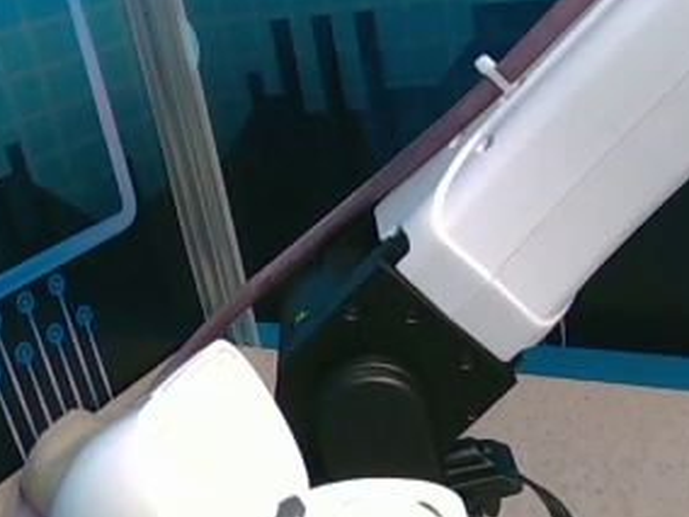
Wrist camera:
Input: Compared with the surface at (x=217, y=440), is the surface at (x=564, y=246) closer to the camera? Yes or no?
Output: No.
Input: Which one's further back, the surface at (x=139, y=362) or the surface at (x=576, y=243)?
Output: The surface at (x=139, y=362).
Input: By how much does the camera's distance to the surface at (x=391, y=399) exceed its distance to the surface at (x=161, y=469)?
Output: 19.7cm.
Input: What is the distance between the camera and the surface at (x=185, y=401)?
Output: 7.9cm.
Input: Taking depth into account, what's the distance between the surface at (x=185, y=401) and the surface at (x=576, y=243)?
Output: 21.1cm.
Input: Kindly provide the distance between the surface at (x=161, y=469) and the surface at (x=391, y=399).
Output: 20.0cm.
